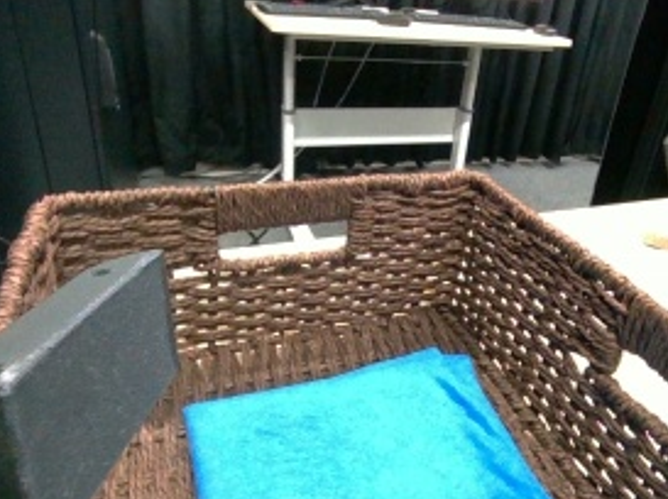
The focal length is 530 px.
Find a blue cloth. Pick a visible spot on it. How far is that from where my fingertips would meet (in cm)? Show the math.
Where the fingertips would meet: pixel (429, 267), depth ≈ 11.4 cm
Blue cloth: pixel (375, 446), depth ≈ 27.0 cm
Ahead = object depth - fingertip depth = 27.0 - 11.4 = 15.6 cm
Right of the fingertips ≈ -1.4 cm
Down from the fingertips ≈ 10.1 cm
Total distance = √(ahead² + right² + down²) = √(15.6² + (-1.4)² + 10.1²) = 18.6 cm
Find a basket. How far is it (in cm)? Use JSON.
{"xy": [453, 275], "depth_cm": 38.9}
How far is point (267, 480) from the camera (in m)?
0.253
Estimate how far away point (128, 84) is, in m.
1.972
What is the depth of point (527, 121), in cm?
271.2
